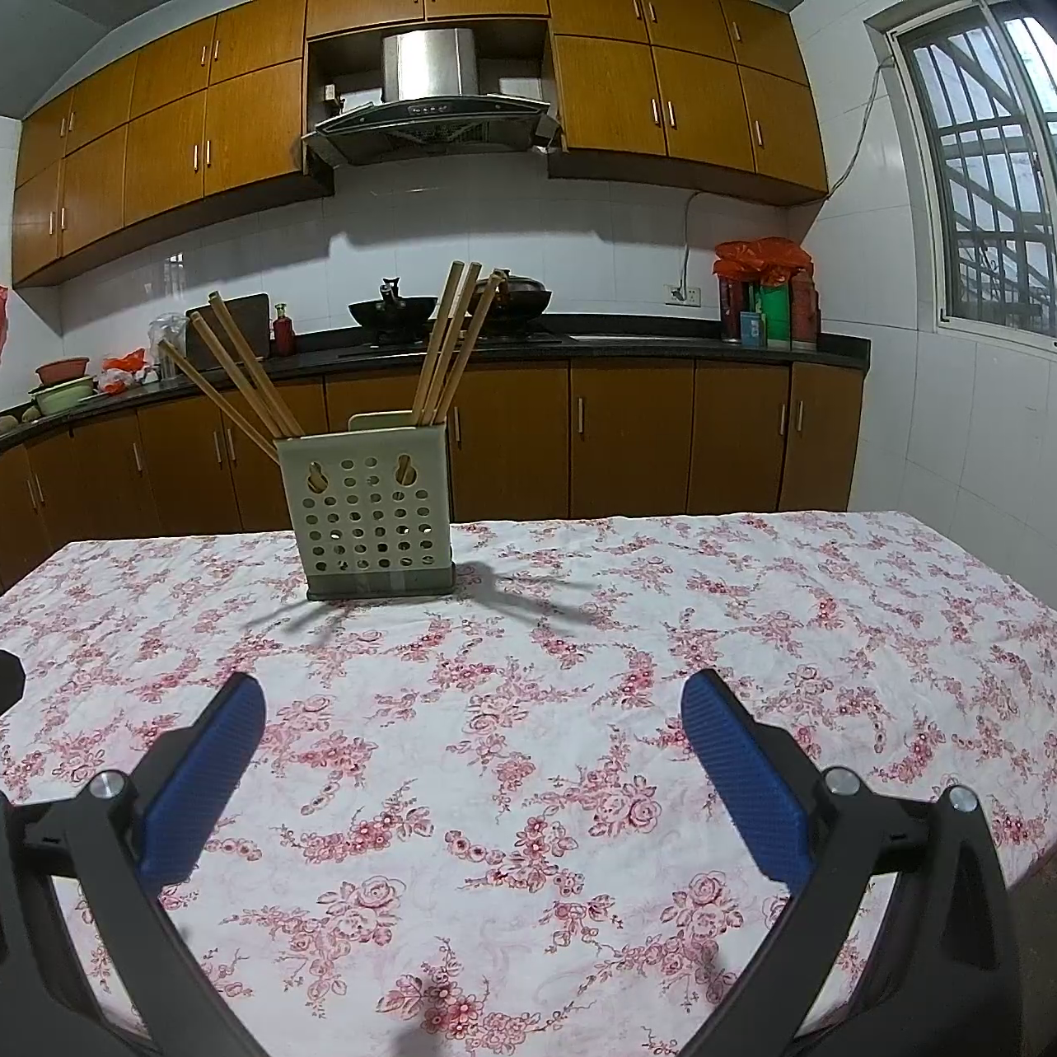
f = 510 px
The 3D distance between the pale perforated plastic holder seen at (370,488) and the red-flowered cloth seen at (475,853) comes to 27.1 cm.
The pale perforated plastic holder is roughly 13.0 cm across.
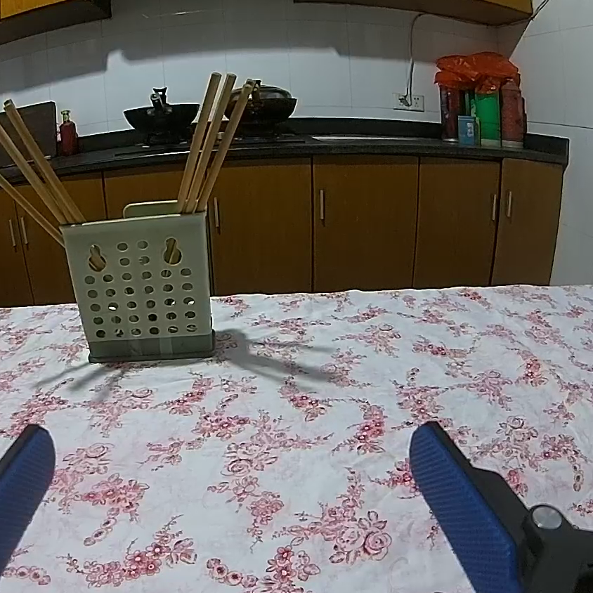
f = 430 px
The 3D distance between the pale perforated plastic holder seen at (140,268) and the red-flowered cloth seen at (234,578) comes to 27.2 cm.
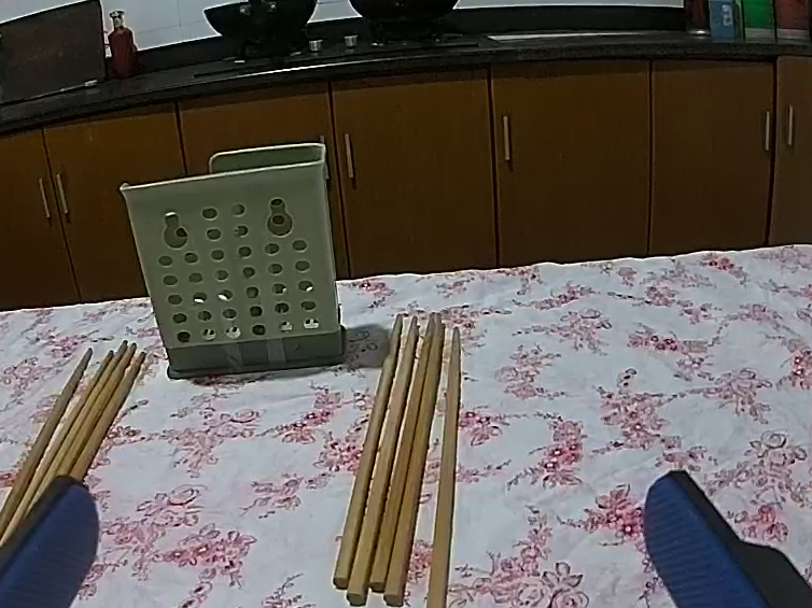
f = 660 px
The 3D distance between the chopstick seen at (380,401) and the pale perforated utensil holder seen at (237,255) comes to 13.3 cm.
